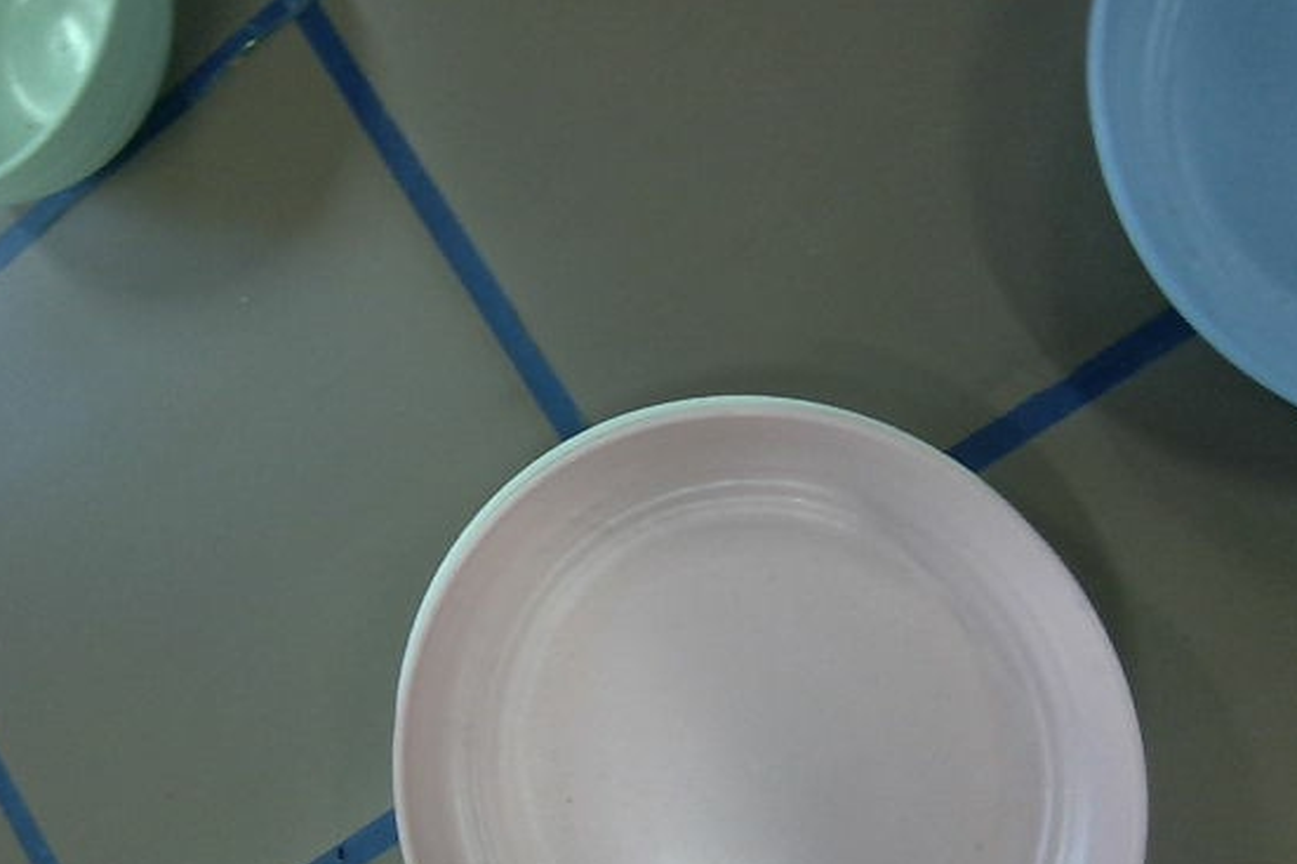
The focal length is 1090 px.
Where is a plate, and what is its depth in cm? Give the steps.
Position in the image: (773, 780)
Edges: (396, 750), (1140, 750)
Size in pixels = 1140 - 396 = 744 px
True size ≈ 20.1 cm
Depth = focal length * true size / size in pixels = 1090 * 20.1 / 744 = 29.4 cm
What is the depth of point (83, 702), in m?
0.373
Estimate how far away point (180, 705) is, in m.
0.365
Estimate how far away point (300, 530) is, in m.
0.355
